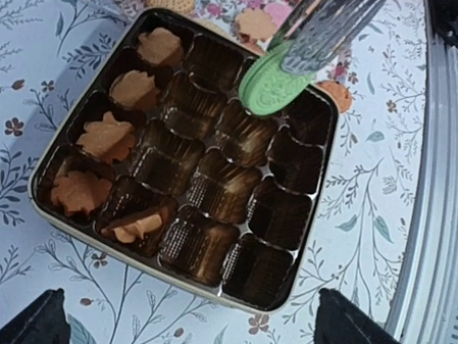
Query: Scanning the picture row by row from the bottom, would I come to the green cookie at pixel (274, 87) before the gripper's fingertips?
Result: no
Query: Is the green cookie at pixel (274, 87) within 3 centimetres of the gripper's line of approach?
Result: no
